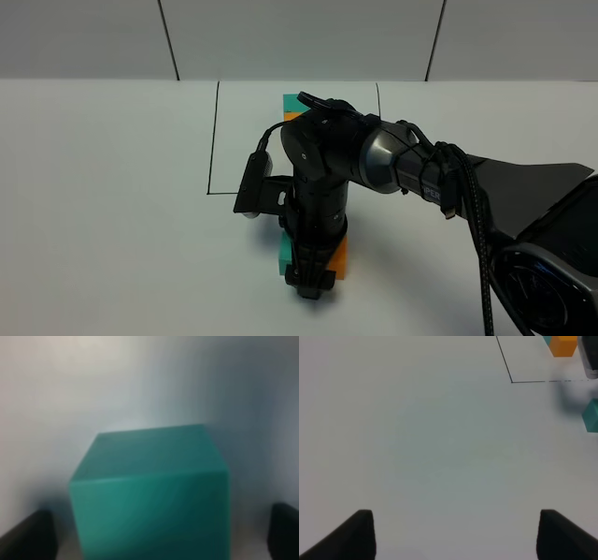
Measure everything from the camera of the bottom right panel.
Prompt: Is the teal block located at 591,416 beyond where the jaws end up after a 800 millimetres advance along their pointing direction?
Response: No

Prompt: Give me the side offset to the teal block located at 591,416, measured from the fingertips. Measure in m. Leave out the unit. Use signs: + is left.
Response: -0.26

